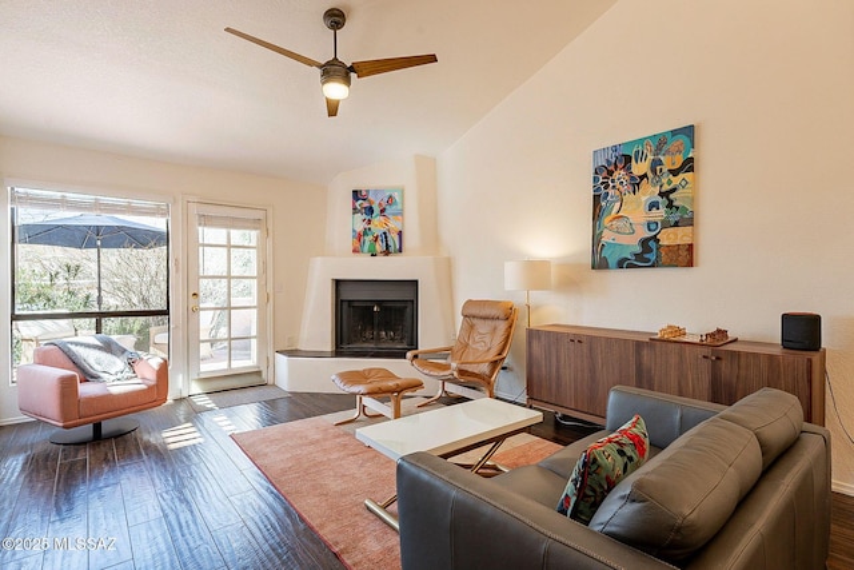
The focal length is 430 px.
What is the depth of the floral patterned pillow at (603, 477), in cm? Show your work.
Opposite edges: (644, 419), (559, 513)
True span ≈ 33.6 cm
Span in pixels = √((644 - 559)² + (513 - 419)²) = 127 px
Depth = focal length × true span / span in pixels = 430 × 33.6 / 127 = 113.8 cm
